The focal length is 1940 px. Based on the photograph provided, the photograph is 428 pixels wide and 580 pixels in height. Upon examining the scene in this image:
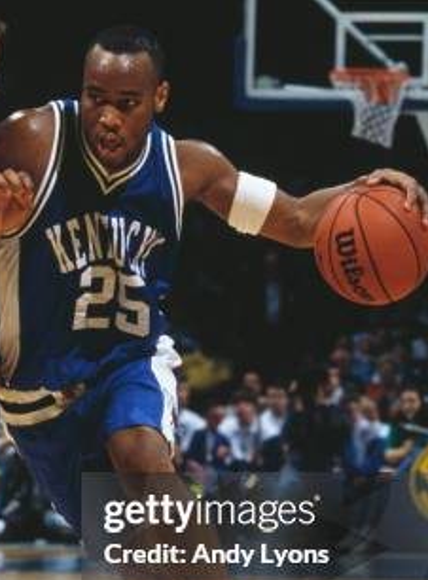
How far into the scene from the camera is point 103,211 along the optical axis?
560 centimetres

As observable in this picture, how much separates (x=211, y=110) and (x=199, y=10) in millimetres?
1193

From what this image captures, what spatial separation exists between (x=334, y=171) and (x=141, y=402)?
18.1 metres

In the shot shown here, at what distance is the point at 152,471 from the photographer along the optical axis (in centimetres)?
535

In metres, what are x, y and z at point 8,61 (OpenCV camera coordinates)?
(-2.42, -2.69, 22.80)

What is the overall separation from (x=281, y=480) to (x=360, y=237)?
395 inches

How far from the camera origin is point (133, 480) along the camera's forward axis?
5367 mm

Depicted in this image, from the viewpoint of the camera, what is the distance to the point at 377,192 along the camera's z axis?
18.6 ft

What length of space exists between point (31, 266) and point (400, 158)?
58.2 feet

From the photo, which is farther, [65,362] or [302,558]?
[302,558]

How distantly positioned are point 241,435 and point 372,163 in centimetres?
704

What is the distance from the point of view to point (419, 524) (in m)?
14.7

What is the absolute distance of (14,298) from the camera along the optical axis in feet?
18.4

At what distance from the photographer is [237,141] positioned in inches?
912

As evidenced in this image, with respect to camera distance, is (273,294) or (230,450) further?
(273,294)

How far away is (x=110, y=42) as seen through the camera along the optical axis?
557cm

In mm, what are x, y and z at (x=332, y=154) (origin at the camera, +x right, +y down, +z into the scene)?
(1426, -1633, 23519)

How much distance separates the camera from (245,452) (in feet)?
54.2

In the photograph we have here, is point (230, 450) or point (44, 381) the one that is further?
point (230, 450)

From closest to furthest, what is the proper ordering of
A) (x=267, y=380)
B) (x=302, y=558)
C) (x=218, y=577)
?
1. (x=218, y=577)
2. (x=302, y=558)
3. (x=267, y=380)

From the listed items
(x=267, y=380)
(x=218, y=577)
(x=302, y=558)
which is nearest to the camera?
(x=218, y=577)

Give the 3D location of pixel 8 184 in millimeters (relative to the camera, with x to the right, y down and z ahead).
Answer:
(-535, -274, 5040)

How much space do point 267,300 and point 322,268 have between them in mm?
16203
